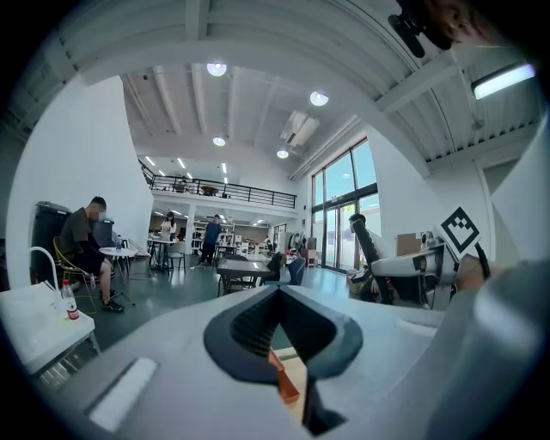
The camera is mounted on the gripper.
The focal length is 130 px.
Assess if the surface at (161, 277) is at a larger distance from the camera than the surface at (229, 105). Answer yes or no.

no

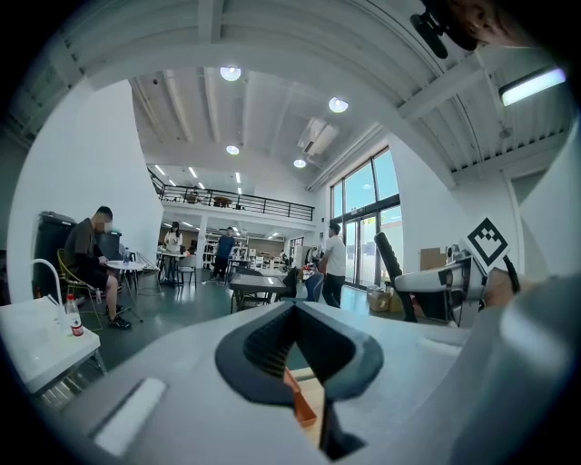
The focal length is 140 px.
Assess if the surface at (370, 254) is at a larger distance from the camera than the surface at (355, 170). Answer yes or no.

no

